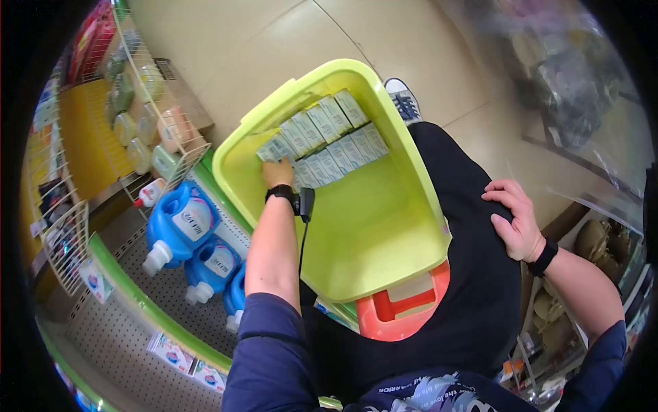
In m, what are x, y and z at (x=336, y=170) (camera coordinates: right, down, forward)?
(-0.011, -0.127, 0.587)

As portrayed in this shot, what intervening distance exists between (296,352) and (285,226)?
21.5 centimetres

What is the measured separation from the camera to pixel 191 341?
1.004ft

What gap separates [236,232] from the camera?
2.045ft

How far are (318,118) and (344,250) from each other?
0.410 metres

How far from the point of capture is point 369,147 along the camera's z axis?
0.552 m

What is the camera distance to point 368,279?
0.558 meters

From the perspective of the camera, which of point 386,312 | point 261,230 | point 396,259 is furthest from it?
point 386,312

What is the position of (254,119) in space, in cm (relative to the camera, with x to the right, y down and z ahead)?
(-15.3, -17.1, 32.8)

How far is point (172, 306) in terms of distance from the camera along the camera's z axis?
0.545 meters

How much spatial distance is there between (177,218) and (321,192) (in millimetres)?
484

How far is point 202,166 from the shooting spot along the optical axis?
1.745 ft

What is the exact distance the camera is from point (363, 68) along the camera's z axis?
0.275m

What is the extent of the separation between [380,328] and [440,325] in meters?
0.212

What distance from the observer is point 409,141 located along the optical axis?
1.096 feet

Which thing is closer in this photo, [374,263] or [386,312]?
[374,263]

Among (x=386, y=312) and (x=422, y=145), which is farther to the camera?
(x=386, y=312)

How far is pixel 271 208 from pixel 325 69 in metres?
0.261

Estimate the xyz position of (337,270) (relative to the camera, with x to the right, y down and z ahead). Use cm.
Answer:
(-0.9, 16.8, 63.3)

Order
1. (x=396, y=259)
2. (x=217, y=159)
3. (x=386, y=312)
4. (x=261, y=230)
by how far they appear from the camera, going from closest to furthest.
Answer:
(x=261, y=230) < (x=217, y=159) < (x=396, y=259) < (x=386, y=312)

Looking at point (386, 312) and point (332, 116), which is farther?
point (386, 312)

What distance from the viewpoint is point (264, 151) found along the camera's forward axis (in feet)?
1.639

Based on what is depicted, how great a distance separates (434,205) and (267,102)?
0.373 meters
